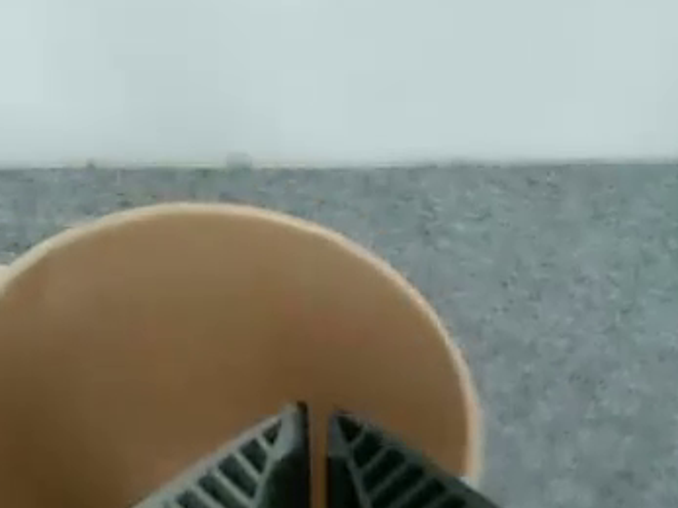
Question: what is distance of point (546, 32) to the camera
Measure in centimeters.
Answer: about 44.7cm

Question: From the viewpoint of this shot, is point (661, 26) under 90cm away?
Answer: yes

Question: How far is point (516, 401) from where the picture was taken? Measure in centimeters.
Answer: about 35.5cm

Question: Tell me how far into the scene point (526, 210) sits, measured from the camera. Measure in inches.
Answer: about 17.2in

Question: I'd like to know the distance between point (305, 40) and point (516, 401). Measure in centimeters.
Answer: about 19.2cm

